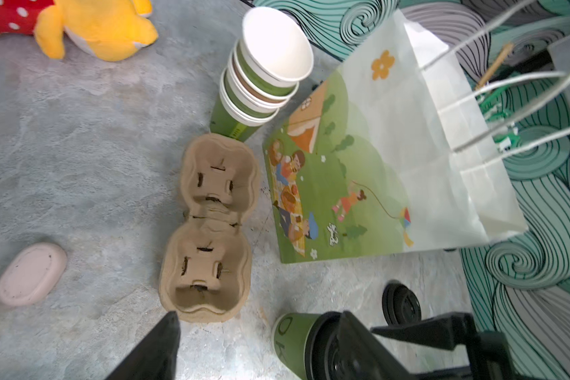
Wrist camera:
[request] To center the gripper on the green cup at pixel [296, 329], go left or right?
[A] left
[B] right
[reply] B
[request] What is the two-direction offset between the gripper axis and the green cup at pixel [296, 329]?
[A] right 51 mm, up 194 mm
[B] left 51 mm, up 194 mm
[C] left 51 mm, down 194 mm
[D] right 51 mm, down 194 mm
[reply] D
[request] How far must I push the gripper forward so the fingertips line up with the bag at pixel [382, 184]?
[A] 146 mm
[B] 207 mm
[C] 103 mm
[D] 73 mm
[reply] A
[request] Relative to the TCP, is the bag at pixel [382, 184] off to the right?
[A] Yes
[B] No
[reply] A
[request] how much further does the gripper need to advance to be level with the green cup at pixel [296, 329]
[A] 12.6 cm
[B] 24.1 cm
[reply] A
